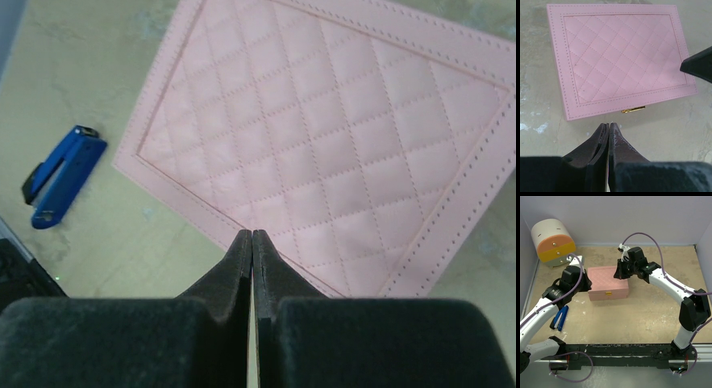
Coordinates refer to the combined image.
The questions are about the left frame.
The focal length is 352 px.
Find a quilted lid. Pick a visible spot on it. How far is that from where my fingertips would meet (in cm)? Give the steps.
Where the fingertips would meet: at (251, 235), depth: about 15.0 cm
Quilted lid: at (343, 137), depth: about 19.8 cm
Ahead = object depth - fingertip depth = 19.8 - 15.0 = 4.8 cm
Right of the fingertips: about 5.1 cm
Down from the fingertips: about -5.0 cm
Straight-line distance = sqrt(ahead^2 + right^2 + down^2) = sqrt(4.8^2 + 5.1^2 + (-5.0)^2) = 8.6 cm
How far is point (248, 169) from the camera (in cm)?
22.5
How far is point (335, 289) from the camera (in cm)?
19.7
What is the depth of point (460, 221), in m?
0.17
